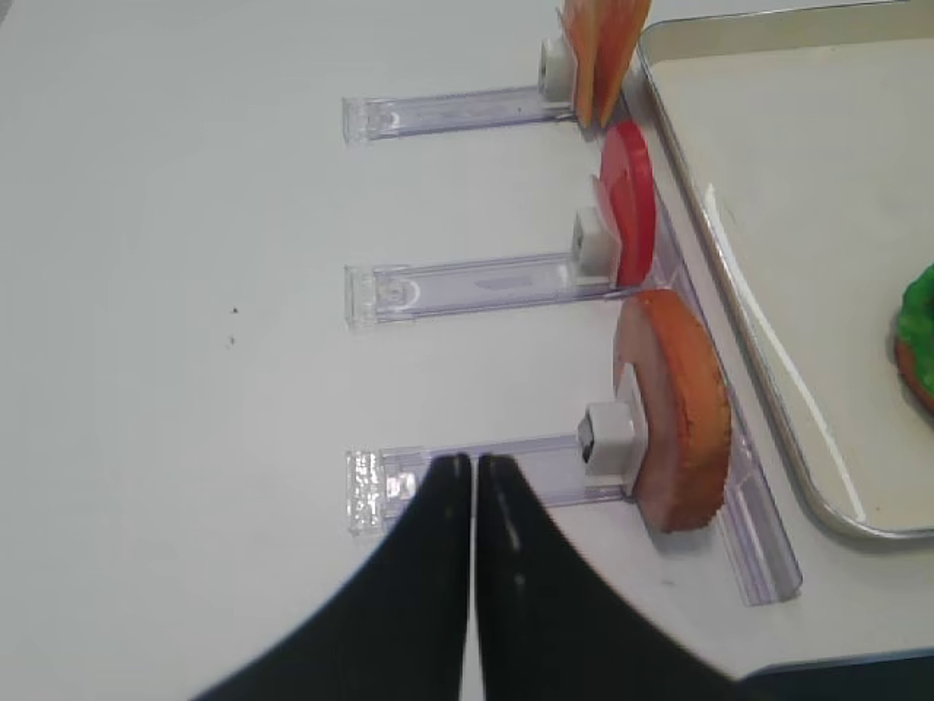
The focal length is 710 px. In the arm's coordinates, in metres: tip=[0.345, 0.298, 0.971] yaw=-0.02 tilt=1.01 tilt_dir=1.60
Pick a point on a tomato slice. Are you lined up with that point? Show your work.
Tomato slice: at (628, 178)
Going straight down, the gripper lands at: (510, 691)
Error right in the picture ≈ 0.067 m
Error up in the picture ≈ 0.203 m
Picture right, in the arm's axes = (cos(yaw), sin(yaw)) = (cos(-0.02), sin(-0.02)) = (1.000, -0.020)
Picture up, in the arm's axes = (-sin(yaw), cos(yaw)) = (0.020, 1.000)
Move = error right × picture right + error up × picture up = 0.067 × (1.000, -0.020) + 0.203 × (0.020, 1.000) = (0.071, 0.202) m
Goal = tip + move = (0.345, 0.298) + (0.071, 0.202) = (0.416, 0.500) m
Distance to move = √(0.071² + 0.202²) = 0.214 m
Lined up (within 0.02 m)? 0.214 ≥ 0.02, so no
